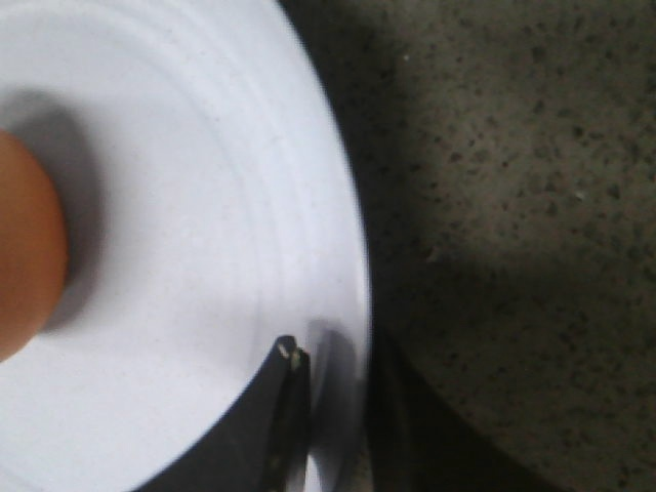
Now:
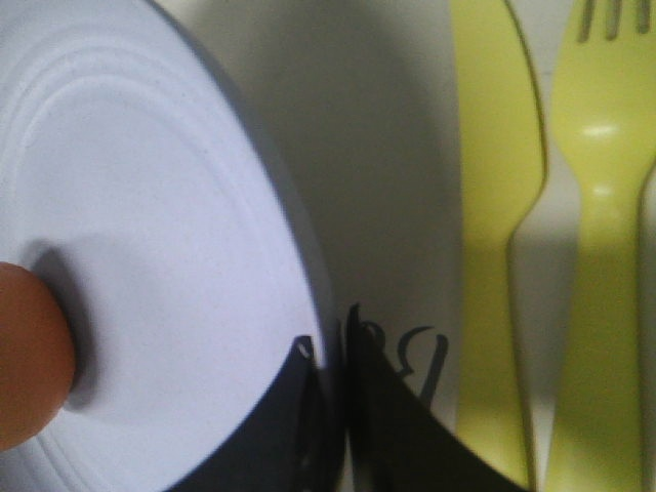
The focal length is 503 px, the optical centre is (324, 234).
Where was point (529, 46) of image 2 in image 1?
out of view
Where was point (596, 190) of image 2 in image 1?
out of view
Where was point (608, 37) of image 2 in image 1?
out of view
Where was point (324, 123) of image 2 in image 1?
out of view
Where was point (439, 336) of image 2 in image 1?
out of view
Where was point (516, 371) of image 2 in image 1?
out of view
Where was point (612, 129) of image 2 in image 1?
out of view
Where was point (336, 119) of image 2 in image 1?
out of view
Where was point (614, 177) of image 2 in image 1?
out of view
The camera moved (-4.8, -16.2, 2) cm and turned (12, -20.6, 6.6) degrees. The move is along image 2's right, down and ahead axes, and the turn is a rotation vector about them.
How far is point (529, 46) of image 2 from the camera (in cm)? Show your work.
In image 1: out of view, so can't triangulate
Estimated depth ≈ 13.2 cm
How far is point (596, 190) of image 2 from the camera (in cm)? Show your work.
In image 1: out of view, so can't triangulate
Estimated depth ≈ 12.0 cm
